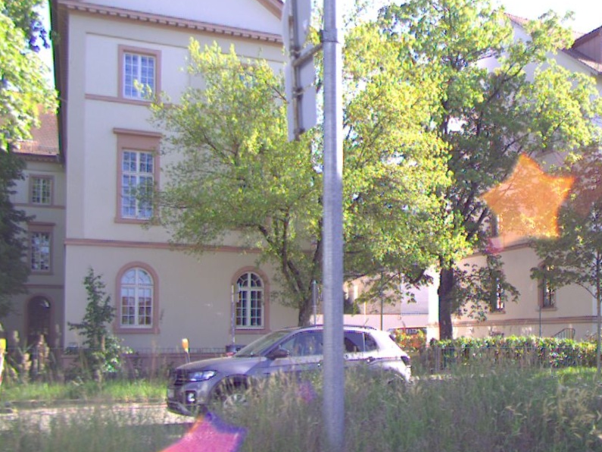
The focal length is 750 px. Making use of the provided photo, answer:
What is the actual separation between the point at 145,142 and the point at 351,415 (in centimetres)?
2371

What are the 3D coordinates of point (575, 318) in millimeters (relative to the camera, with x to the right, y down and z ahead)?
(13471, 4289, 35076)

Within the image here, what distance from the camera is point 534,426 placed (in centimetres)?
619

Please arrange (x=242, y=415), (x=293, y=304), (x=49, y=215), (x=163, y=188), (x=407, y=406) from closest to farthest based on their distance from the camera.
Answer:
(x=242, y=415) < (x=407, y=406) < (x=163, y=188) < (x=293, y=304) < (x=49, y=215)

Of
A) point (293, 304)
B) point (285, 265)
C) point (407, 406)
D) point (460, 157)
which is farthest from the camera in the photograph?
point (460, 157)

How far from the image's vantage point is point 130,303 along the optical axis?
90.6ft

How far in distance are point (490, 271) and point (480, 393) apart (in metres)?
30.3

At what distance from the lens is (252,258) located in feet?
94.6

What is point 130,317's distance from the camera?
33382 millimetres

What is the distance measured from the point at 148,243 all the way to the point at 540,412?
22.9 metres

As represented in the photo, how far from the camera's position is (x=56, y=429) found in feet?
16.4

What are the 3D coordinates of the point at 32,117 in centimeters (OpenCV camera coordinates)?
(-629, -238, 1914)

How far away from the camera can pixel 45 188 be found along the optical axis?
5125 cm

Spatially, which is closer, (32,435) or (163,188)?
(32,435)

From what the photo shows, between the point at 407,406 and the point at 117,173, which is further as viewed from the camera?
the point at 117,173

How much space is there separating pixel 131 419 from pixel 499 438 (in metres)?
3.00

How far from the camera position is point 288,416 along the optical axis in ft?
18.9

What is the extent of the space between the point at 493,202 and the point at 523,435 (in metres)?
34.0

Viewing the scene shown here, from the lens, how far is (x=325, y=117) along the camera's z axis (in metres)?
5.94

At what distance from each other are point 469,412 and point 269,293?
22969mm

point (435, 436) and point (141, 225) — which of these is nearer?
point (435, 436)

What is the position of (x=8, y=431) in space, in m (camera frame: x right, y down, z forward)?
(-1.87, 1.28, 4.99)

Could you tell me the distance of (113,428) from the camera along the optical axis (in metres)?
5.05
